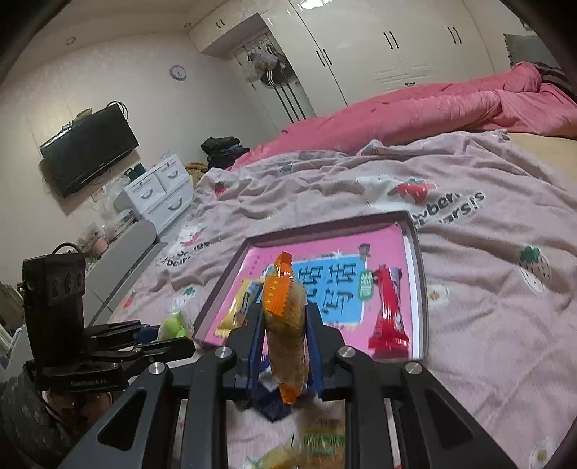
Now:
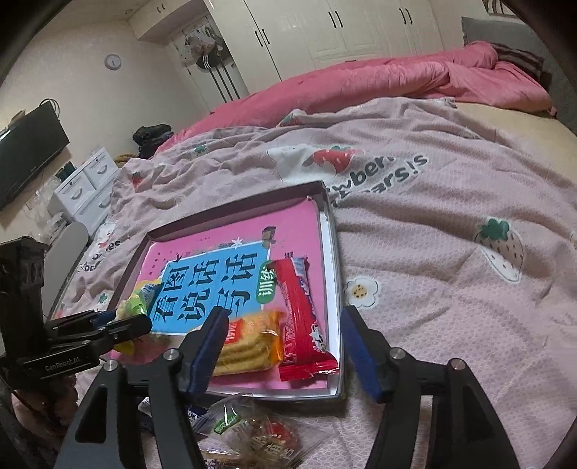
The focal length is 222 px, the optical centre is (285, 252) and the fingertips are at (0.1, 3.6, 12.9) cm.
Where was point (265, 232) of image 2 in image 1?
[361, 248]
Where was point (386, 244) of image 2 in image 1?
[453, 262]
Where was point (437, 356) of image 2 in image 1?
[485, 340]
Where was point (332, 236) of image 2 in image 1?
[417, 254]
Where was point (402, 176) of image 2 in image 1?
[466, 210]
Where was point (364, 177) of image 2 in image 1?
[437, 209]
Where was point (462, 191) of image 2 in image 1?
[508, 224]
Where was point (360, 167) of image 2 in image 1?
[434, 201]
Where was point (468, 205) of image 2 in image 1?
[512, 235]
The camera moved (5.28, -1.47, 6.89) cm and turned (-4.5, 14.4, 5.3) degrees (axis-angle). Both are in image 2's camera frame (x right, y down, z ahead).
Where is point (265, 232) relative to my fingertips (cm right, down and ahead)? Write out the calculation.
Match in image 1: (361, 248)
Lens distortion: too large to triangulate
Depth by eye: about 26.5 cm
Right of the camera = (x - centre x) * depth / focal length = (265 - 285) * 26.5 / 222 = -2.4 cm
Down from the camera = (y - centre y) * depth / focal length = (232 - 252) * 26.5 / 222 = -2.4 cm
From the fingertips = (right, down, depth) - fingertips = (-2.4, -2.4, 26.5) - (0.1, 3.6, 12.9) = (-2.5, -6.0, 13.6) cm
Is that point where the fingertips would close? no
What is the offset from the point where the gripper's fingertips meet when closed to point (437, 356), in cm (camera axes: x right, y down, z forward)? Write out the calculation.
Match in image 1: (485, 340)
Lens distortion: significant, but it mostly cancels in the depth
Corrected for the turn = (485, 340) rotated by (4.5, -14.4, -5.3) degrees = (403, 295)
Disparity in y = 295 - 356 = -61 px
Pixels from centre = 295 - 252 = 43 px
Depth = (focal length * move down - pixels from centre * move ahead) / disparity = (222 * (-1.47) - 43 * 6.89) / (-61) = (-326.34 - 296.27) / (-61) = -622.61 / (-61) = 10.2 cm
Right of the camera: about 9.4 cm
Down from the camera: about 6.4 cm
From the fingertips = (right, down, depth) - fingertips = (9.4, 6.4, 10.2) - (0.1, 3.6, 12.9) = (9.3, 2.8, -2.7) cm
Is that point where the fingertips would close? no
